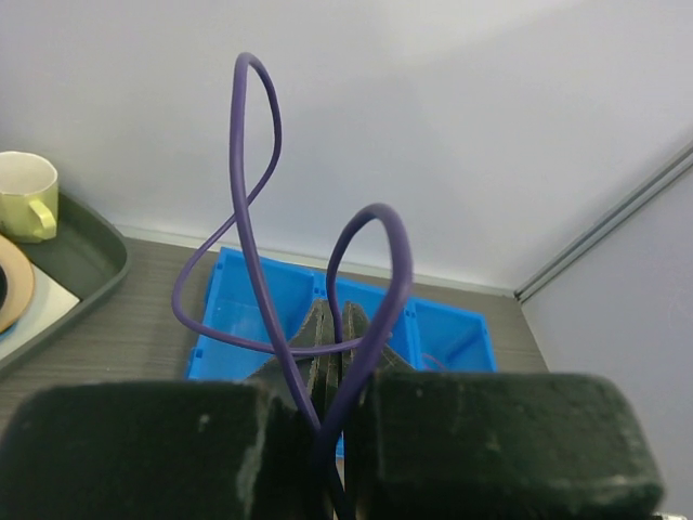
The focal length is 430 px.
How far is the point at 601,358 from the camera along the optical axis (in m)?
0.830

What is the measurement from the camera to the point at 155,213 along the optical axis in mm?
701

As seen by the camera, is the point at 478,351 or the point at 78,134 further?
the point at 478,351

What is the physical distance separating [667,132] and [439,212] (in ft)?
1.330

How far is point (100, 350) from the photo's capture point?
557 mm

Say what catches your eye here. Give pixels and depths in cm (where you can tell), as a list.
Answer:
- dark tray (76, 271): 60.3 cm
- pale green cup (26, 196): 52.2 cm
- purple cable (237, 161)

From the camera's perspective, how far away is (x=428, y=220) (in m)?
0.805

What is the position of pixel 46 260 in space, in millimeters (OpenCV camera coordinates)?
(-428, -3, 596)

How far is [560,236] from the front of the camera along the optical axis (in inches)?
35.51

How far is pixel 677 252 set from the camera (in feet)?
2.429

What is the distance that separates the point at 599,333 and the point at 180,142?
0.843 meters

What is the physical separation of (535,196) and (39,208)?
2.600 ft

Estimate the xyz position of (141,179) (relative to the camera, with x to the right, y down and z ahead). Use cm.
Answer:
(-31.5, -12.7, 64.5)

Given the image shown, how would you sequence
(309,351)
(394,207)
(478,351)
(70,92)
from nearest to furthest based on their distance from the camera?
(309,351) → (70,92) → (478,351) → (394,207)

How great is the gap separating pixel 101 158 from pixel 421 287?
0.623m

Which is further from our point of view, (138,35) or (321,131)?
(321,131)

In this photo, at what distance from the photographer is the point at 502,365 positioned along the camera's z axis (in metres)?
0.848

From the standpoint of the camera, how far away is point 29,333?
19.34 inches
